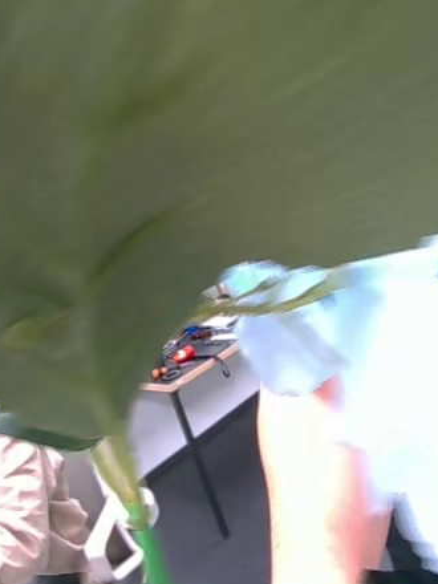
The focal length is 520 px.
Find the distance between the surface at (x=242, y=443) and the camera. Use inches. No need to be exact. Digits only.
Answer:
112
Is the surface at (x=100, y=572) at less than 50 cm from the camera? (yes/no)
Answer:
No.
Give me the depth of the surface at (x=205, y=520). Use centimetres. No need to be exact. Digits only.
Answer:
228
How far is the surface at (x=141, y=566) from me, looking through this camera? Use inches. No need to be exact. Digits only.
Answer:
54
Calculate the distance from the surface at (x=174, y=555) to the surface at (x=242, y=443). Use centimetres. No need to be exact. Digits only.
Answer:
85
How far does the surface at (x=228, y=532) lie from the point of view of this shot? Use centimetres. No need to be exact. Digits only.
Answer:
214
